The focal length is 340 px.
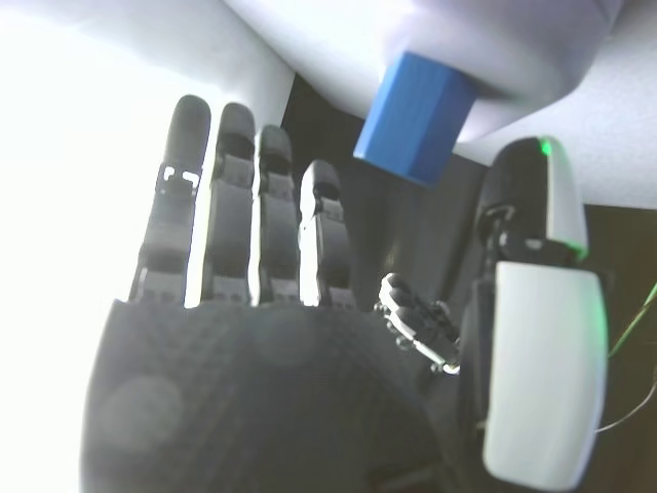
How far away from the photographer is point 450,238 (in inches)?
32.89

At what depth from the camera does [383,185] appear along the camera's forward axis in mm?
809

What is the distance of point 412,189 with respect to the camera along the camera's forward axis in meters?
0.815
